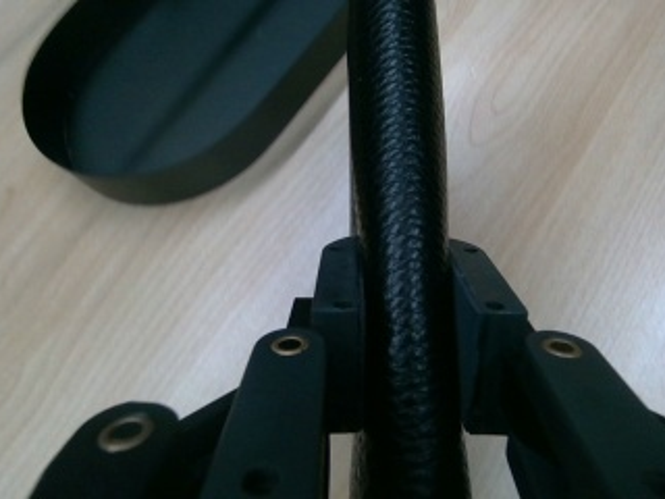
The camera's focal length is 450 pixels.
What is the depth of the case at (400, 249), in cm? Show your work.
Physical size ≈ 1.7 cm
Endpoints: (364, 252), (444, 247)
Size in pixels = √((444 - 364)² + (252 - 247)²) = 80 px
Depth = focal length × physical size / size in pixels = 450 × 1.7 / 80 = 9.6 cm
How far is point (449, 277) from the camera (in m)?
0.09
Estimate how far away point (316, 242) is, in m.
0.22
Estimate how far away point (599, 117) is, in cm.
21.7
